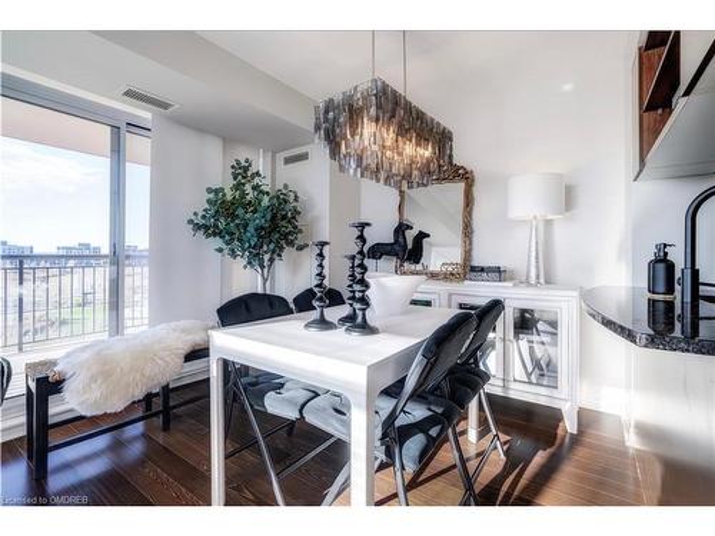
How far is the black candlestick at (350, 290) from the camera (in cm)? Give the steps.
Edge pixels: (354, 253), (345, 326)
Actual size ≈ 30.8 cm
Apparent size = √((354 − 345)² + (326 − 253)²) = 74 px
Focal length ≈ 340 px
Depth = focal length × actual size / apparent size = 340 × 30.8 / 74 = 141.5 cm
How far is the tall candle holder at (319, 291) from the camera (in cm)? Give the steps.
Edge pixels: (321, 240), (321, 331)
Actual size ≈ 39.2 cm
Apparent size = 331 − 240 = 91 px
Depth = focal length × actual size / apparent size = 340 × 39.2 / 91 = 146.5 cm
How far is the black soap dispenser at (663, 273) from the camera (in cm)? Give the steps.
Edge pixels: (661, 242), (661, 297)
Actual size ≈ 19.2 cm
Apparent size = 297 − 242 = 55 px
Depth = focal length × actual size / apparent size = 340 × 19.2 / 55 = 118.7 cm
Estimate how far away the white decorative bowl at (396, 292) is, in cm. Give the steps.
Edge pixels: (367, 279), (425, 279)
Actual size ≈ 28.9 cm
Apparent size = 425 − 367 = 58 px
Depth = focal length × actual size / apparent size = 340 × 28.9 / 58 = 169.4 cm
